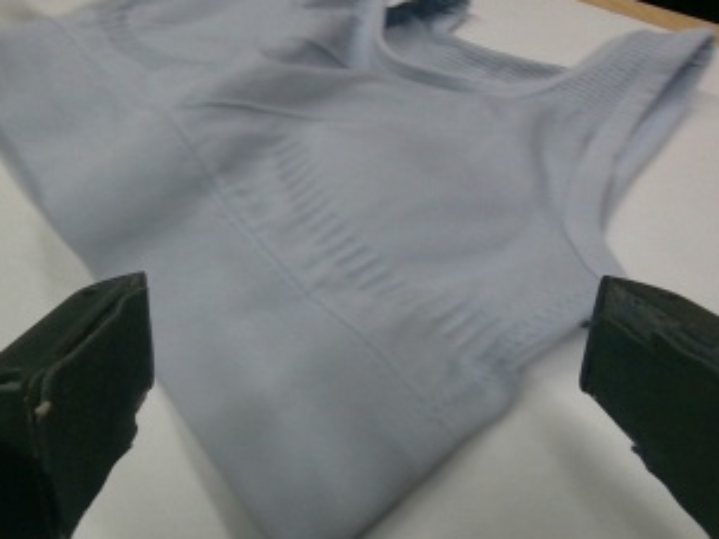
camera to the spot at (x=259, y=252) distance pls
around 18.1 centimetres
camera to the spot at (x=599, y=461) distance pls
around 15.1 centimetres
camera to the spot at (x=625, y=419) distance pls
around 9.0 centimetres
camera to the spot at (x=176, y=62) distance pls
around 24.1 centimetres
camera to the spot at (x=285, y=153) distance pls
around 21.1 centimetres
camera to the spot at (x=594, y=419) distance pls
around 16.0 centimetres
